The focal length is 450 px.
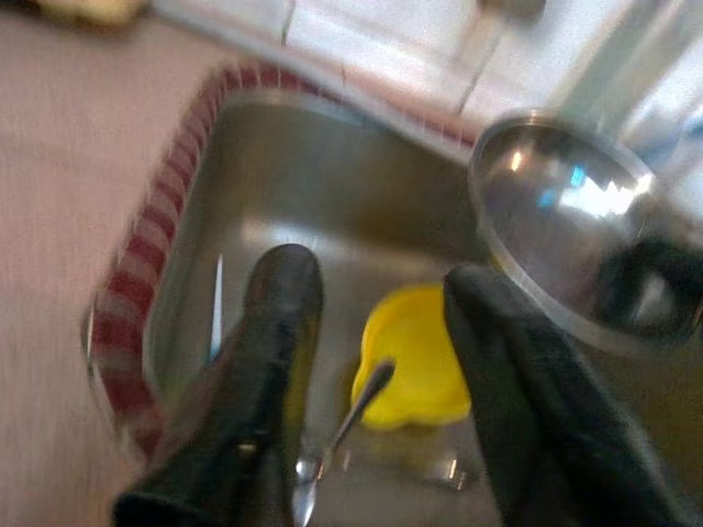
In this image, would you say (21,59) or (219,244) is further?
(219,244)

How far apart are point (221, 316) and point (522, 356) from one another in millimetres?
300

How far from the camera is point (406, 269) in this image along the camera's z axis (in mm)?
455

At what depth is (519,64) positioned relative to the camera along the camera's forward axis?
438 millimetres

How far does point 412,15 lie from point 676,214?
0.272m

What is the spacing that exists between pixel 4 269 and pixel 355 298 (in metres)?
0.295

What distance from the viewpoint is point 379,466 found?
317 mm

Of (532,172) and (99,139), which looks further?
(532,172)

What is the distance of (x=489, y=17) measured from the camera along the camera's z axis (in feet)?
1.333

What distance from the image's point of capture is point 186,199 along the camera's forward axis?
204mm

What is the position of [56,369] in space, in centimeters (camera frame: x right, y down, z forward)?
(-8.2, 2.9, 12.1)

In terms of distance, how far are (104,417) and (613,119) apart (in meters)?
0.469

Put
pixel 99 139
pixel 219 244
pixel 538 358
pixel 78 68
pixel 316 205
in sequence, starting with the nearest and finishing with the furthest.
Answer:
pixel 538 358
pixel 99 139
pixel 78 68
pixel 219 244
pixel 316 205

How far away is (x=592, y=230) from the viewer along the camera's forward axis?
295 millimetres

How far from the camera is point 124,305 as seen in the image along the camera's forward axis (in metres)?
0.145

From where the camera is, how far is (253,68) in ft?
1.083

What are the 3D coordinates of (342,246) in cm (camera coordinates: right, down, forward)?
(-1.1, -1.6, 43.1)
